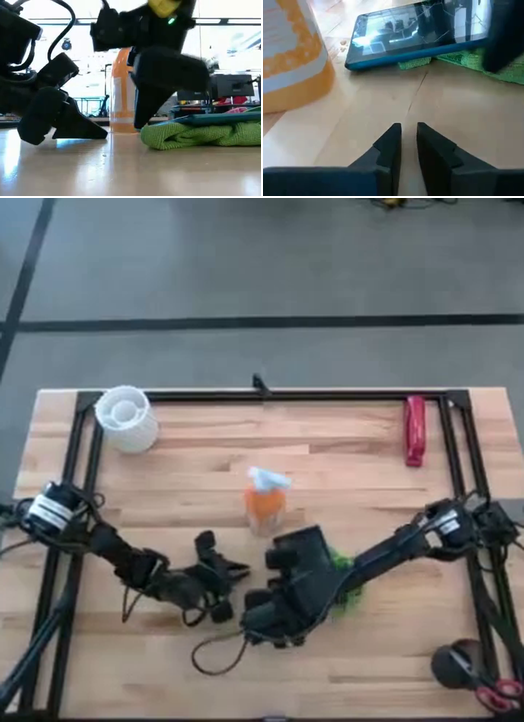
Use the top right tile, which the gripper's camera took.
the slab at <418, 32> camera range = 17 centimeters
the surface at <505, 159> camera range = 10 centimeters
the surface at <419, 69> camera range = 17 centimeters
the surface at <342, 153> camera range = 11 centimeters
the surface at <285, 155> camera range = 12 centimeters
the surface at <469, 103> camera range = 13 centimeters
